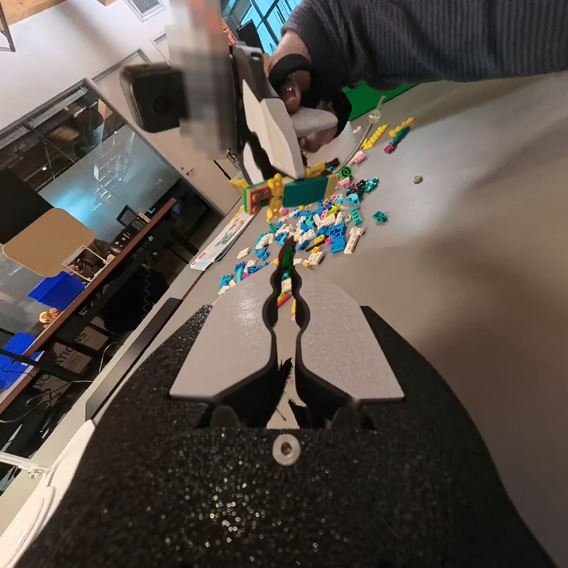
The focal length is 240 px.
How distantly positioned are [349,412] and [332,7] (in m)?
0.282

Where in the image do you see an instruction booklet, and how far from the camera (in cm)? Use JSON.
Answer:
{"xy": [224, 243], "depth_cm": 53.2}

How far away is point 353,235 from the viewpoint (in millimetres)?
243

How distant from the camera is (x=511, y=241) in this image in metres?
0.144

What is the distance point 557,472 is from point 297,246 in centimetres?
26.8

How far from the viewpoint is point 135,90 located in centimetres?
18.3

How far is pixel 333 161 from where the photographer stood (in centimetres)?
40.5

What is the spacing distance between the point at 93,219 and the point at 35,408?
2718 mm

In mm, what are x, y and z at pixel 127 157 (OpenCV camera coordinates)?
(-2233, -1803, 3397)

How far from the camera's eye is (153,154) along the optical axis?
3598mm

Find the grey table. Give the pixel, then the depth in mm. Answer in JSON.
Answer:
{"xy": [461, 276], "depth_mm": 150}

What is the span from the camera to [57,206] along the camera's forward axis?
9.687ft

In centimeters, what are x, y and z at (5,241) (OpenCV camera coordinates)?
(-134.8, -20.5, 115.3)

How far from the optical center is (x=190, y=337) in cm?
8.0

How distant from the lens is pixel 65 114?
2.987 metres

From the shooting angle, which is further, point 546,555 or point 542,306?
point 542,306

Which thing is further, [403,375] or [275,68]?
[275,68]

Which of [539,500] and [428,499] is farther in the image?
[539,500]

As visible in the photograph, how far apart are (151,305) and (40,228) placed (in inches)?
26.46
